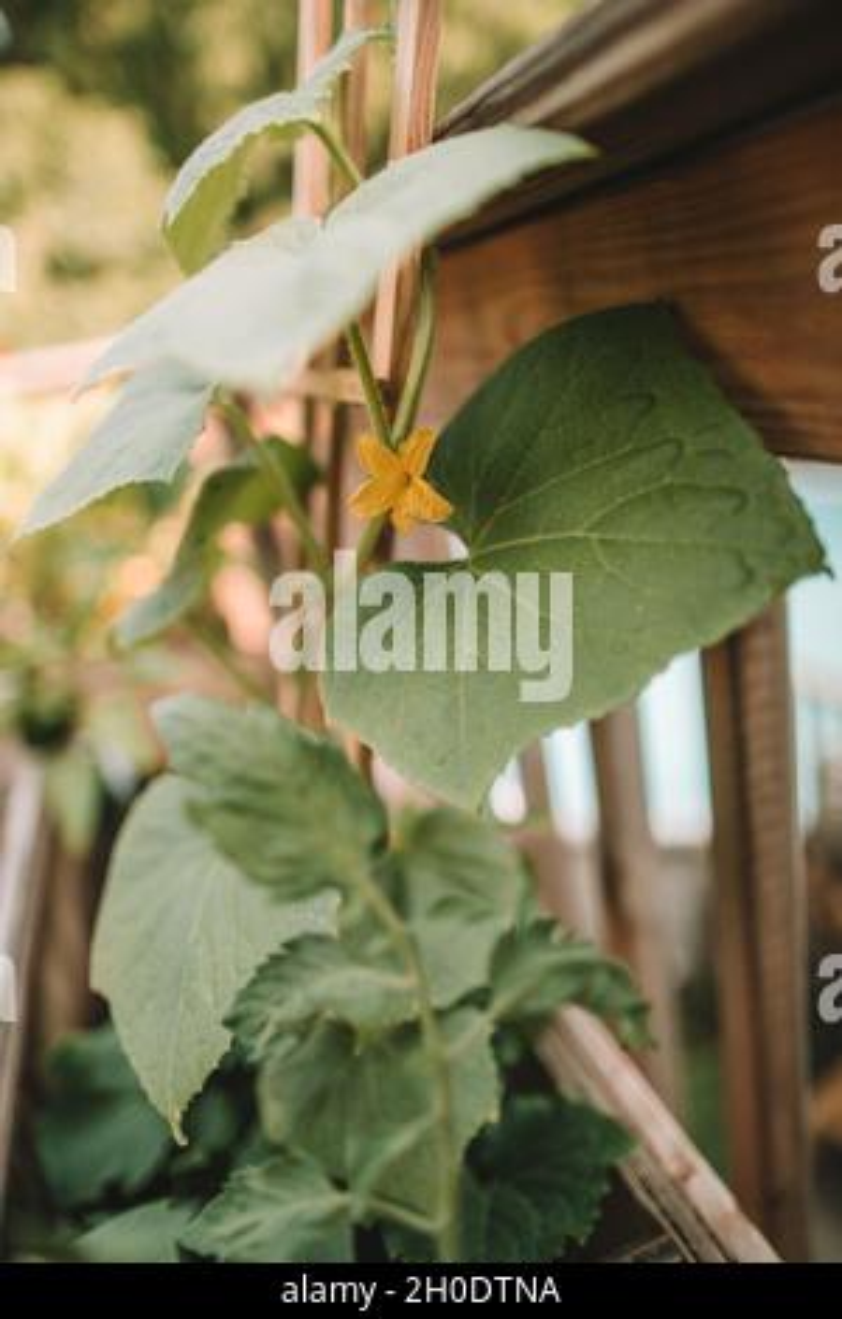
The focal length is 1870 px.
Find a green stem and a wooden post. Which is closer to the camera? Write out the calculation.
Green stem: pixel (436, 1067), depth ≈ 72.0 cm
Wooden post: pixel (762, 924), depth ≈ 110.2 cm
Compare the depths: 72.0 < 110.2
Closer to the camera: green stem
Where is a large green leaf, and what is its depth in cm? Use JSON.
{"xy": [326, 265], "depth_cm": 62.6}
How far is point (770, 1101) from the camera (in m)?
1.184
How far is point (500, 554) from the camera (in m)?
0.811
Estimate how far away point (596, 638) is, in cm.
74.9
